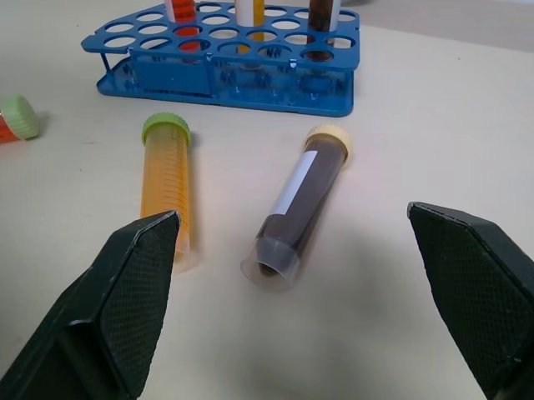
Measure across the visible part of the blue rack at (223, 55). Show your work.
Real span ≈ 23.6 cm
Edge pixels: (82, 46), (357, 64)
Span in the image = √((357 - 82)² + (64 - 46)²) = 276 px
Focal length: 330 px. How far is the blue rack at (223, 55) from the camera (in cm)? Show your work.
Distance from the camera = focal length × real span / span in the image = 330 × 23.6 / 276 = 28.2 cm
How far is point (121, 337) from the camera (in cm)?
6.2
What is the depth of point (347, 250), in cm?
18.5
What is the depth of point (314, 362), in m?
0.144
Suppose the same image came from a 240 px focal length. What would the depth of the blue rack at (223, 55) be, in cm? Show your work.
Distance from the camera = focal length × real span / span in the image = 240 × 23.6 / 276 = 20.5 cm
